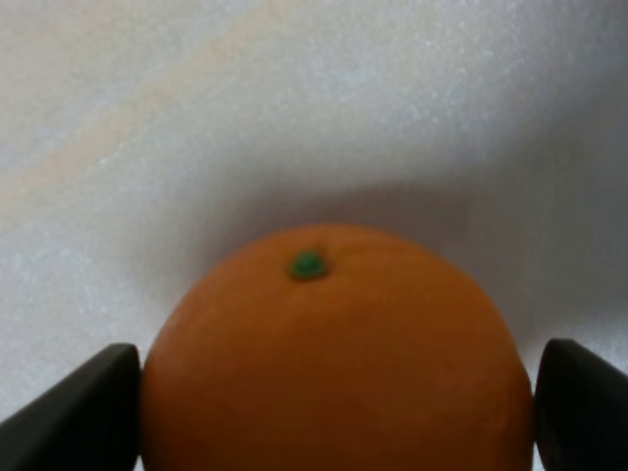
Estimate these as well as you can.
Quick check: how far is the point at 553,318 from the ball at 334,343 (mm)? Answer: 83 mm.
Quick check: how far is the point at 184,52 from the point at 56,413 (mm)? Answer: 78 mm.
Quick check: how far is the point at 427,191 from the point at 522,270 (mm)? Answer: 31 mm.
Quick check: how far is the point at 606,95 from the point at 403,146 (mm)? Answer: 45 mm.
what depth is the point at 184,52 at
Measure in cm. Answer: 12.7 cm.
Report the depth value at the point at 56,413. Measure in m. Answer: 0.082 m.
